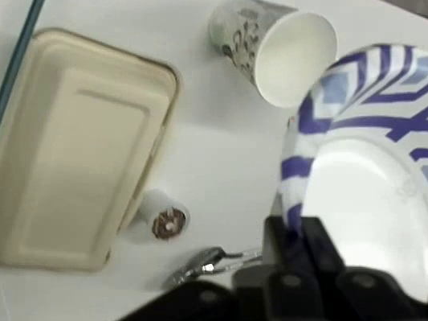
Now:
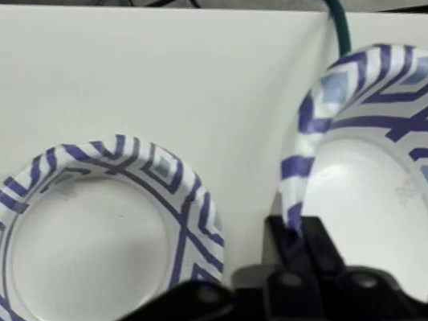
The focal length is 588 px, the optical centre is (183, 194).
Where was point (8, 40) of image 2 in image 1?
out of view
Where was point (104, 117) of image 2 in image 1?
out of view
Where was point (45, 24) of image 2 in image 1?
out of view
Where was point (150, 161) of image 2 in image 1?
out of view
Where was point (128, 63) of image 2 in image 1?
out of view
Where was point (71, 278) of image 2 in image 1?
out of view
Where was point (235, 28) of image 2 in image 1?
out of view
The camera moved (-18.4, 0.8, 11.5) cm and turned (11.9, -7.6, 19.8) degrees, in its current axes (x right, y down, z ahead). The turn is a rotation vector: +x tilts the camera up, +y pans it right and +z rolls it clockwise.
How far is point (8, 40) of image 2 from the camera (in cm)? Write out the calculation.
Same point in image 1: out of view, so can't triangulate
Depth by eye ~ 31.7 cm
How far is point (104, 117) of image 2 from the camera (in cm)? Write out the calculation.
Same point in image 1: out of view, so can't triangulate
Depth by eye ~ 34.8 cm
